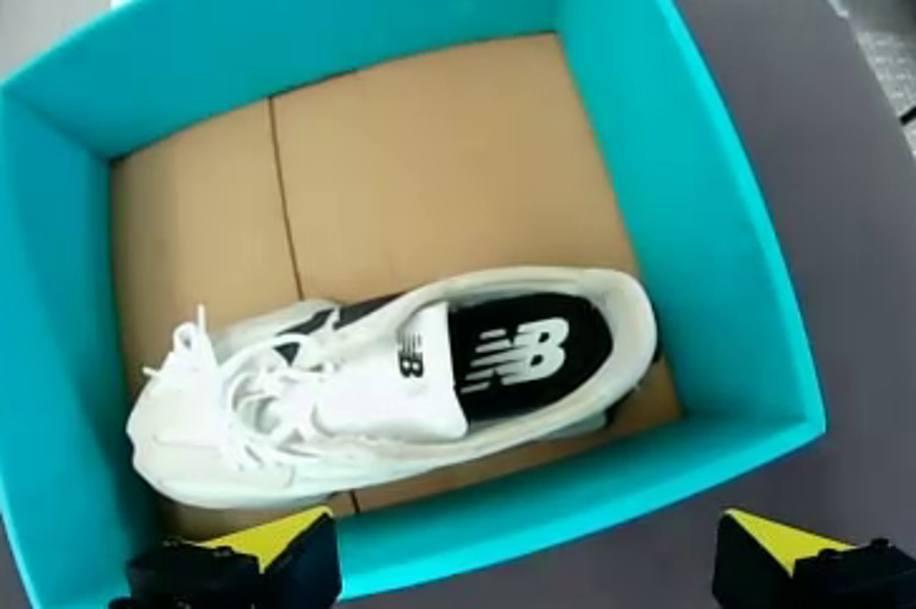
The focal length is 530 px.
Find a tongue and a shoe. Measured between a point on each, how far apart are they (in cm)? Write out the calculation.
Tongue: at (388, 388), depth: about 20.3 cm
Shoe: at (323, 398), depth: about 21.0 cm
Offset in the image plane: about 3.2 cm
Depth offset = 21.0 - 20.3 = 0.7 cm
Total distance = sqrt(offset in the image plane^2 + depth offset^2) = sqrt(3.2^2 + 0.7^2) = 3.3 cm
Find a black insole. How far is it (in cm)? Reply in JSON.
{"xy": [524, 351], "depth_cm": 27.2}
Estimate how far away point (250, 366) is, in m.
0.22
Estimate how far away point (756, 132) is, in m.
0.36
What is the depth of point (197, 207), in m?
0.30
